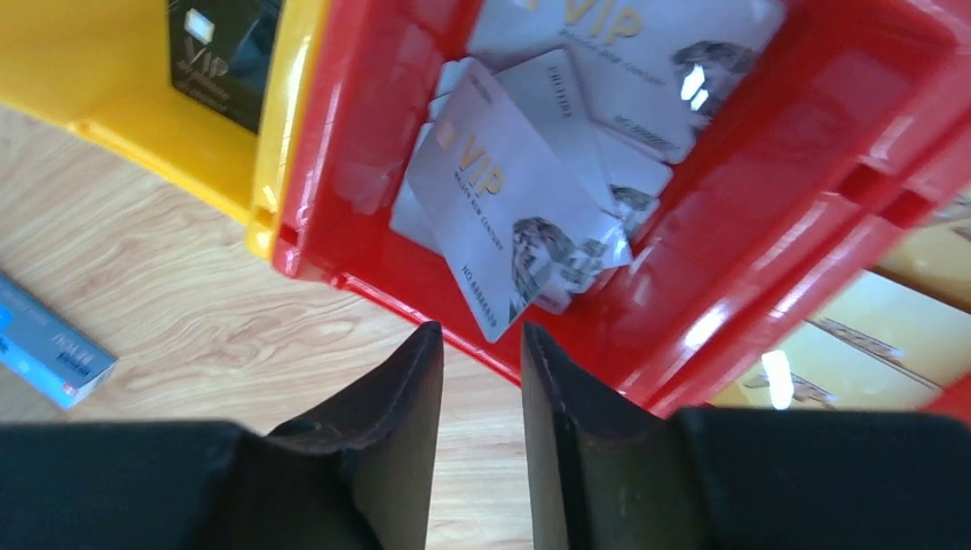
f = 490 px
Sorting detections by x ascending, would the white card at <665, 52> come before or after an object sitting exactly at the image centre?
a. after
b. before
a
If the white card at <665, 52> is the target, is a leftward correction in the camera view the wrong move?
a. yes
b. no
a
